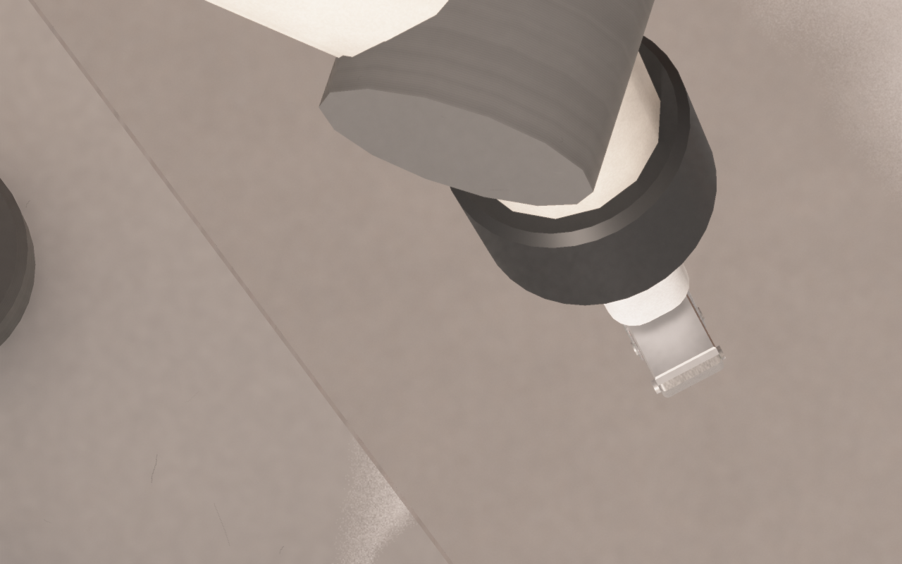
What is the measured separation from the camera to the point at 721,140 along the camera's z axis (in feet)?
6.78

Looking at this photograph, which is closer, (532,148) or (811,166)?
(532,148)

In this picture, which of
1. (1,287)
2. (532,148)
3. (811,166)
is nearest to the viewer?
(532,148)

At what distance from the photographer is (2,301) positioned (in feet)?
4.15

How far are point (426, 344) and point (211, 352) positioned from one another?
738mm

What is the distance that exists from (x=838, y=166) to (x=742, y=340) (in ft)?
0.46

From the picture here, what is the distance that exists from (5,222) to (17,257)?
1.6 centimetres

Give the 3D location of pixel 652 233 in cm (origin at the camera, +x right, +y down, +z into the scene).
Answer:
(5.7, -1.4, 85.3)

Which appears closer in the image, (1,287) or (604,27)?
(604,27)

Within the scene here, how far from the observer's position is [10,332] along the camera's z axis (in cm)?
129.0

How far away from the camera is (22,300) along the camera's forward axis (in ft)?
4.21

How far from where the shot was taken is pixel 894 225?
2.05 metres

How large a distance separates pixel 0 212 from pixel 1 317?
0.148ft

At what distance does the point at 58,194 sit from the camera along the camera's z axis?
1.31 metres

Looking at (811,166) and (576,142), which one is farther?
(811,166)

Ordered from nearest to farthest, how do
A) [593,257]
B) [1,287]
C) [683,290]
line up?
[593,257]
[683,290]
[1,287]

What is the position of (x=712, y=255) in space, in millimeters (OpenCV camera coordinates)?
(178, -18, 2047)

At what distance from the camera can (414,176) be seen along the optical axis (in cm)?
205.8

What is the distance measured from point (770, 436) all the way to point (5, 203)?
2.808 ft

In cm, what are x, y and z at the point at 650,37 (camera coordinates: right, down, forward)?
(13.8, -16.9, 208.4)

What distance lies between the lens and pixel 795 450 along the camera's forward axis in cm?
201.6

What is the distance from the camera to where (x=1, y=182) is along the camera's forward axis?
4.200ft

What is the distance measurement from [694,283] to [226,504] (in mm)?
811
